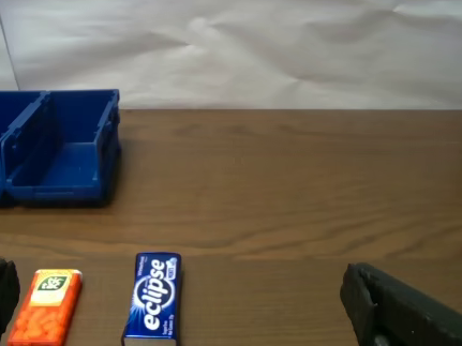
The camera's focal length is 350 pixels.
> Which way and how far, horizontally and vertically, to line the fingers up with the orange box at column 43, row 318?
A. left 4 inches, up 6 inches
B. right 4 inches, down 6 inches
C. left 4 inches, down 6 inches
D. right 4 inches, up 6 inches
C
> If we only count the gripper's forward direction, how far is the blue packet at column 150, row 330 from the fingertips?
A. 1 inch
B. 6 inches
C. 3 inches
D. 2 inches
C
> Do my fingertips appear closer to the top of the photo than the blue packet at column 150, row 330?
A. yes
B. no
A
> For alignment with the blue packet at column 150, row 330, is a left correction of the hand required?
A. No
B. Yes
B
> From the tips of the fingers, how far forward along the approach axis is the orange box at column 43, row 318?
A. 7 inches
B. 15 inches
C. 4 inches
C
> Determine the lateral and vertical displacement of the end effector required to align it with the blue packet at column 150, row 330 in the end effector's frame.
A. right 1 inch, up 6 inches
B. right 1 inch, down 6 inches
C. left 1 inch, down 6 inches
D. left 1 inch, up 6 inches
C
